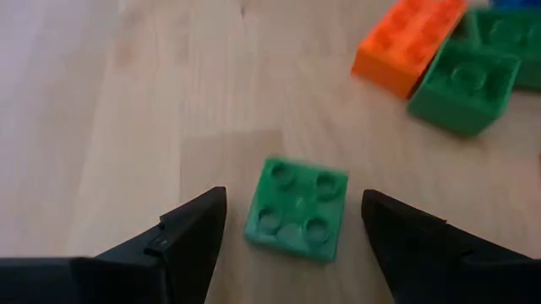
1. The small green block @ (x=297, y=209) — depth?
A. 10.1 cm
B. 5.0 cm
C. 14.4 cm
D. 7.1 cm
A. 10.1 cm
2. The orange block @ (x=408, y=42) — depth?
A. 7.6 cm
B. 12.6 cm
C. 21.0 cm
B. 12.6 cm
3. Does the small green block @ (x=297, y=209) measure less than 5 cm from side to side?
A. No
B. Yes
B. Yes
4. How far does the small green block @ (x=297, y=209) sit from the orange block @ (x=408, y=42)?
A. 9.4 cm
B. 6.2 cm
A. 9.4 cm
